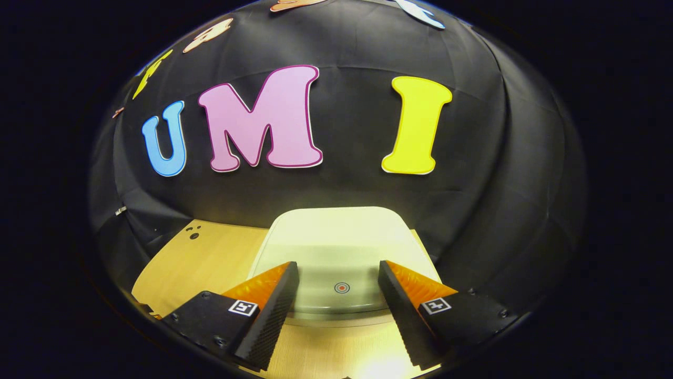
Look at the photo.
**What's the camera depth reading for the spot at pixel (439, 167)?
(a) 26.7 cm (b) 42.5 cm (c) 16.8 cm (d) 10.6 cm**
b

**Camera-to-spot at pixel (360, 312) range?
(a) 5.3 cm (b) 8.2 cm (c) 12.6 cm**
c

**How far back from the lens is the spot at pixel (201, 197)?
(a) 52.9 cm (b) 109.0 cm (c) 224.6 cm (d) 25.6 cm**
a

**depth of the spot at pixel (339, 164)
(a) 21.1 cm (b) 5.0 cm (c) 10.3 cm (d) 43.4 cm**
d

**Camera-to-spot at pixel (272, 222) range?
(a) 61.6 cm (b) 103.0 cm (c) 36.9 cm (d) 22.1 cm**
a

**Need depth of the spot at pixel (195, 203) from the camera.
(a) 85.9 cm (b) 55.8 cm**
b

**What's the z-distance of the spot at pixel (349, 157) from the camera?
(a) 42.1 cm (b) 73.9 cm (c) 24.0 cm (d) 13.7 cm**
a

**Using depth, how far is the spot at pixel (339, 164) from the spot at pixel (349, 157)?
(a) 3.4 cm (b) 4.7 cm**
a

